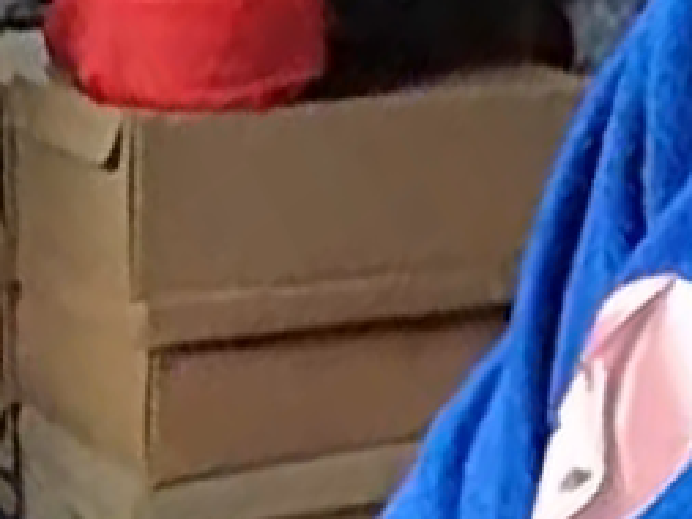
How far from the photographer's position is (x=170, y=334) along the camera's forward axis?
45.19 inches

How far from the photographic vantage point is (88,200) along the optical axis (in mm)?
1138

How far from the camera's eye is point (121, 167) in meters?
1.120

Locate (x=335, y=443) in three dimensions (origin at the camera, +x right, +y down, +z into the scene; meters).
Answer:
(-0.007, 0.108, 1.234)

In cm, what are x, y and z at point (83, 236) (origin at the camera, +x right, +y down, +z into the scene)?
(-14.3, -1.3, 114.2)

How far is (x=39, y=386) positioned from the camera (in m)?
1.260

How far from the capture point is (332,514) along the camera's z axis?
1235 mm

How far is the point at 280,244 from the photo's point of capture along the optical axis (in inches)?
46.89

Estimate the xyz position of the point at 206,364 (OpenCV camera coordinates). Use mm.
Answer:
(-78, 59, 1167)

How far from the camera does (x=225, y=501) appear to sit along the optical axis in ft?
3.910

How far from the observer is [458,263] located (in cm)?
128.0

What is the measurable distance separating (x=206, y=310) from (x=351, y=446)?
13.8cm

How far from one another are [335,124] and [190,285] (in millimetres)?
134

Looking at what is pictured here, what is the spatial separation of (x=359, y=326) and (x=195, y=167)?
0.525 ft

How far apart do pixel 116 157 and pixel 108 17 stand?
79mm

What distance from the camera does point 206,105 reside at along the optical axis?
114.2 cm
